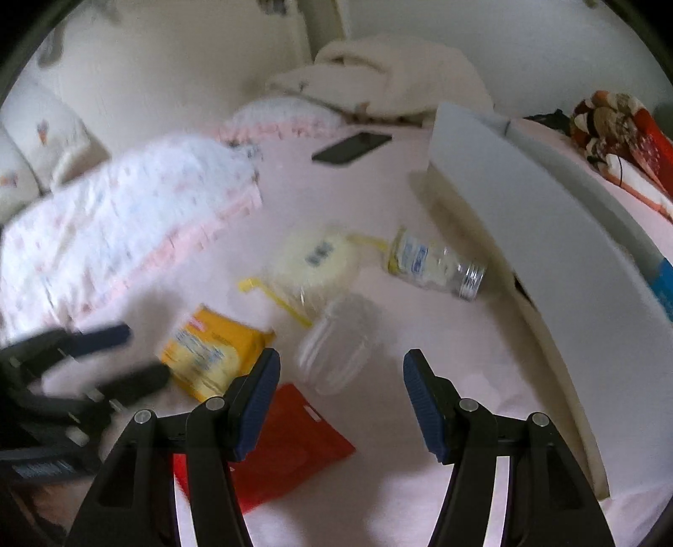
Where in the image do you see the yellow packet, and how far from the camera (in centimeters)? 209,357, 17.0 centimeters
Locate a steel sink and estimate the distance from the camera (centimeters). I'd need a view that shows the steel sink, and this one doesn't.
